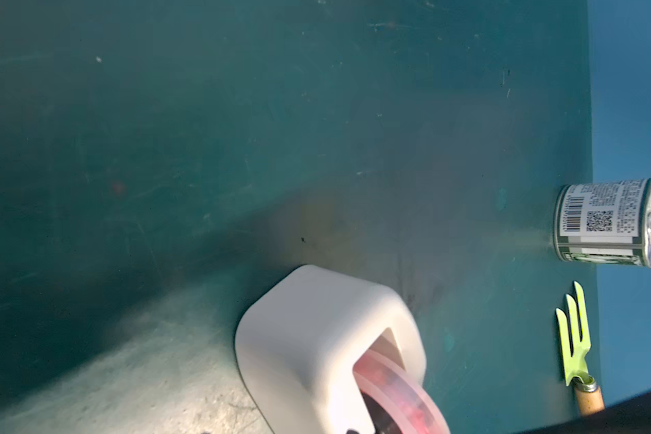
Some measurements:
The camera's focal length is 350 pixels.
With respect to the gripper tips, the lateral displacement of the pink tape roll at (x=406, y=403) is four centimetres to the right.
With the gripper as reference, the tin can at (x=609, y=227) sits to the right.
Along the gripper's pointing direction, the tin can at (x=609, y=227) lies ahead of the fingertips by twenty-one centimetres.
